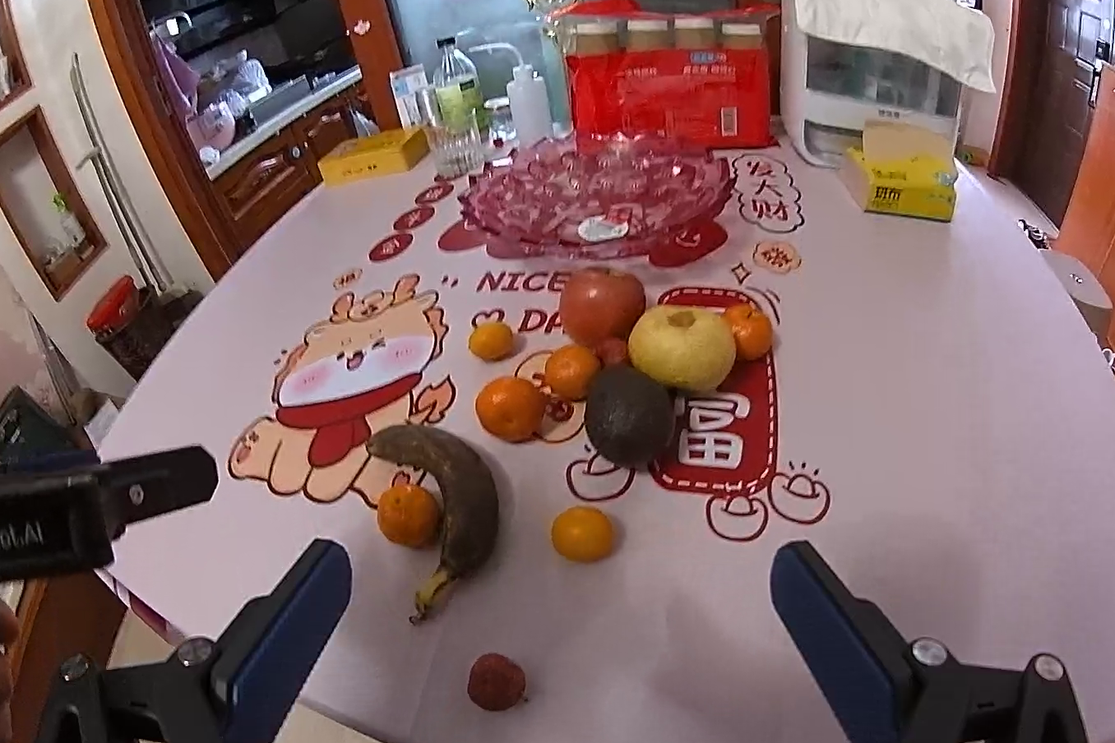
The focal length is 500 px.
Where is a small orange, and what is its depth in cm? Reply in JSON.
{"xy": [511, 404], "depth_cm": 33.0}
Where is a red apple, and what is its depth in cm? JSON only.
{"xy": [602, 304], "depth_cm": 36.7}
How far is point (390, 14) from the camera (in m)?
0.677
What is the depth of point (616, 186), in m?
0.558
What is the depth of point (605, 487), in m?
0.320
